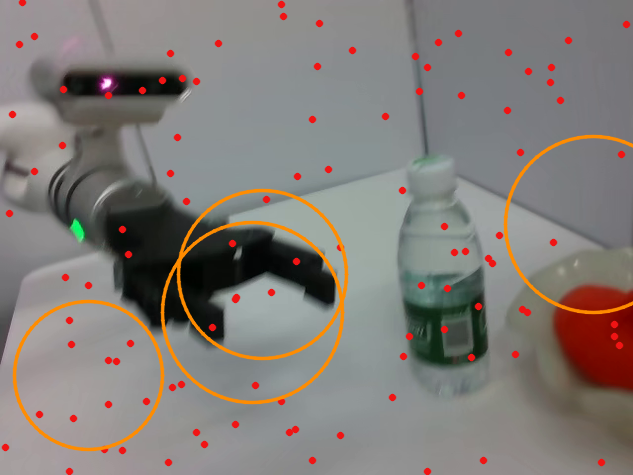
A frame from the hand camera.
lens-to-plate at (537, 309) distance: 456 mm
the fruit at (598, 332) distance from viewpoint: 412 mm
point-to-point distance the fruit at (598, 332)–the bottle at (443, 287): 110 mm
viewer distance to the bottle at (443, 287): 408 mm
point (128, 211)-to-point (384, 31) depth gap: 429 mm
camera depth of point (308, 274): 379 mm
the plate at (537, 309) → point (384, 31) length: 513 mm
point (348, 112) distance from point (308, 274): 526 mm
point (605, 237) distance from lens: 605 mm
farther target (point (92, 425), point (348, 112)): point (348, 112)
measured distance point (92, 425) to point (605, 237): 506 mm
